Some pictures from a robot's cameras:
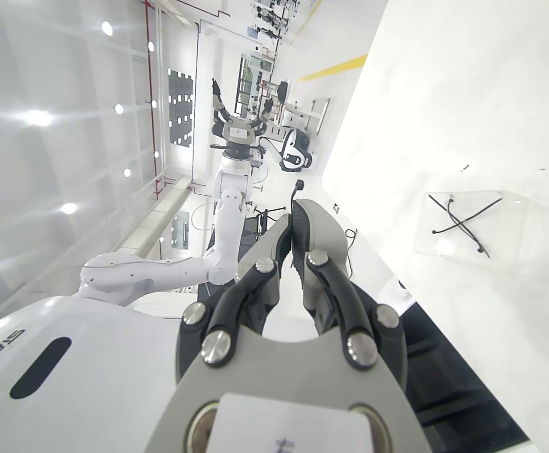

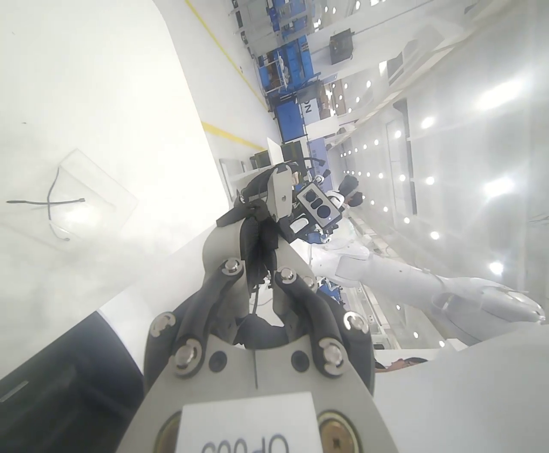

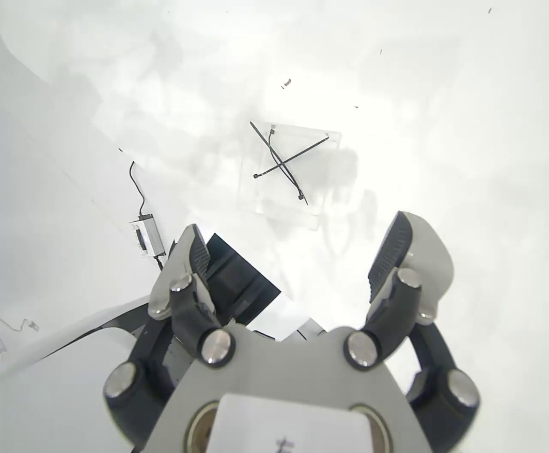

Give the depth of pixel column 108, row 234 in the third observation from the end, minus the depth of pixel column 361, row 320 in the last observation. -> 16.2 ft.
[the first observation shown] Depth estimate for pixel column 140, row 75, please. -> 17.8 ft.
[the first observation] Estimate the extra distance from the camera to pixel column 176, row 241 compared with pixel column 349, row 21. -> 11.8 ft.
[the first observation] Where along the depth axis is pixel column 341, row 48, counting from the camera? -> 7.7 ft.
